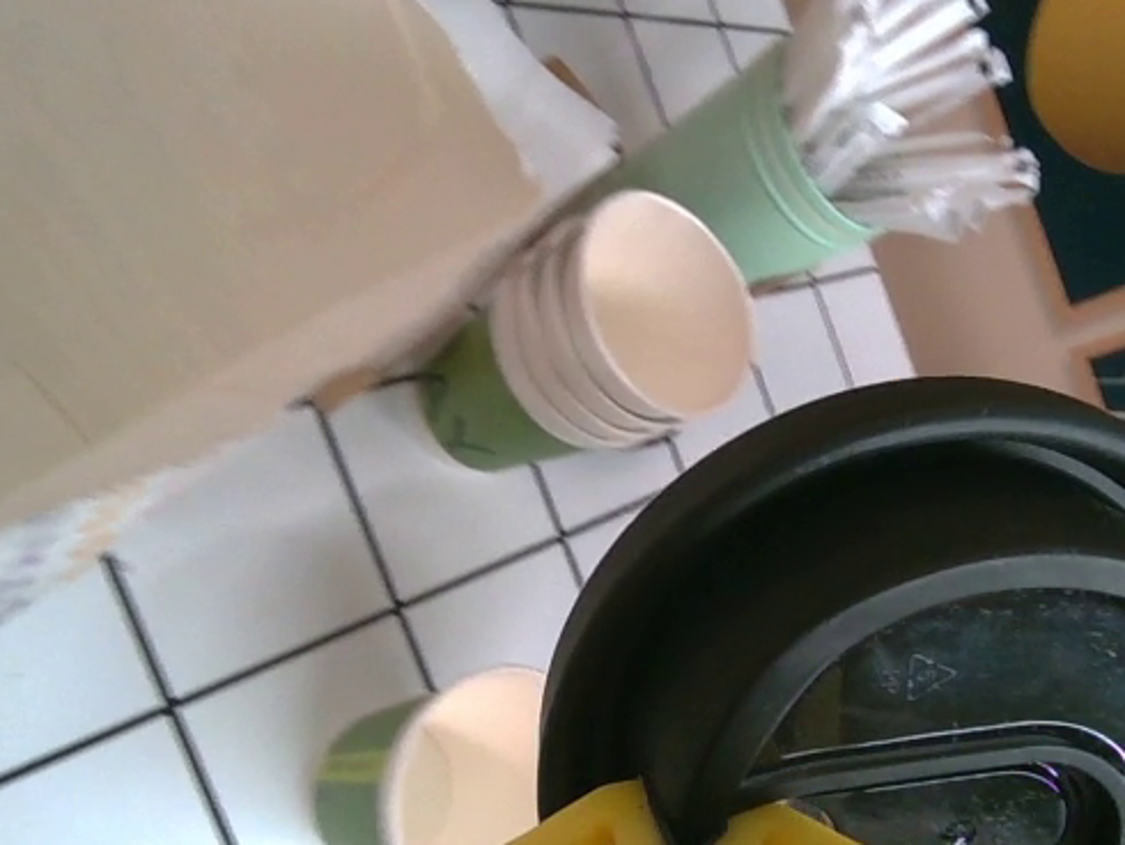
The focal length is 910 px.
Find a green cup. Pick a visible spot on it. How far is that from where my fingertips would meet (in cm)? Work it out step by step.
Where the fingertips would meet: at (688, 841), depth ~ 9.4 cm
Green cup: at (728, 161), depth ~ 43.8 cm
Ahead = object depth - fingertip depth = 43.8 - 9.4 = 34.4 cm
Right of the fingertips ~ 2.5 cm
Down from the fingertips ~ -20.3 cm
Distance = sqrt(ahead**2 + right**2 + down**2) = sqrt(34.4**2 + 2.5**2 + (-20.3)**2) = 40.0 cm
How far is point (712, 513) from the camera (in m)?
0.086
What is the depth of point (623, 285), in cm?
35.5
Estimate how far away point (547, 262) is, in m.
0.333
